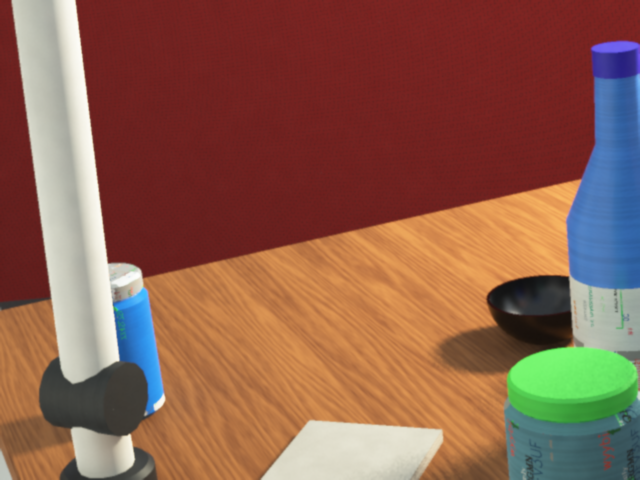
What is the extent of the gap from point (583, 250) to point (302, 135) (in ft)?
9.78

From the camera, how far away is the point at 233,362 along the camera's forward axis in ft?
4.38

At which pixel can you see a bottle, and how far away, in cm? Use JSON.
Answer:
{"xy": [609, 213], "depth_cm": 98.6}

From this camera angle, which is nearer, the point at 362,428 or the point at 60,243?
the point at 60,243

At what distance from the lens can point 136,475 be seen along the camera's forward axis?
107.8cm

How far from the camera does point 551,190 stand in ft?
5.52

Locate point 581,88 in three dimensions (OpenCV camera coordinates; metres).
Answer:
(0.662, -0.384, 3.894)

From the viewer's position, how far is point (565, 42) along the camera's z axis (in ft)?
12.65

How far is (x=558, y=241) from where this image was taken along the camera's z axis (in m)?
1.53

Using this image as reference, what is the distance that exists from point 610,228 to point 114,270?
0.43m

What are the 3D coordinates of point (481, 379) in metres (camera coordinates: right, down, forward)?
(0.131, 0.113, 1.244)

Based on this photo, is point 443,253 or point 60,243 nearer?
point 60,243

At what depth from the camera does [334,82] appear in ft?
12.83

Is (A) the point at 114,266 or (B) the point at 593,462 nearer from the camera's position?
(B) the point at 593,462

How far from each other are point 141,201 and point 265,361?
2.75 meters

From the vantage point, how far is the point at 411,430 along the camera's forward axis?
3.775 ft

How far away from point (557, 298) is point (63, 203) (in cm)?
49.8

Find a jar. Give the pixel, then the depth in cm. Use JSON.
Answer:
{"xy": [573, 416], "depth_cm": 84.5}

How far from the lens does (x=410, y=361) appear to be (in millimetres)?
1293
